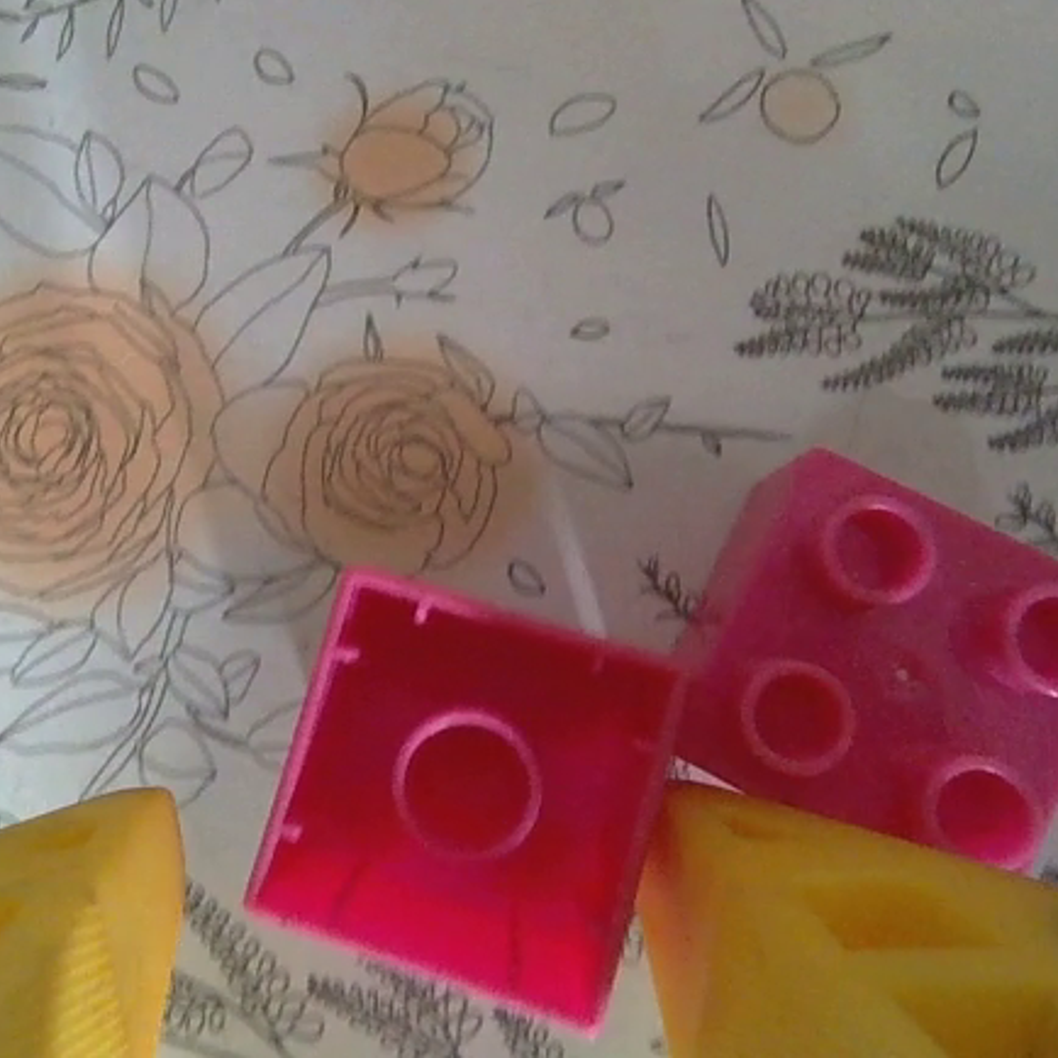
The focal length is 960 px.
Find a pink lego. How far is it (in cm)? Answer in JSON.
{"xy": [469, 795], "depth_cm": 8.5}
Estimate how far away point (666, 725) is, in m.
0.082
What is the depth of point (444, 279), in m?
0.114
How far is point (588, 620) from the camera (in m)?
0.106
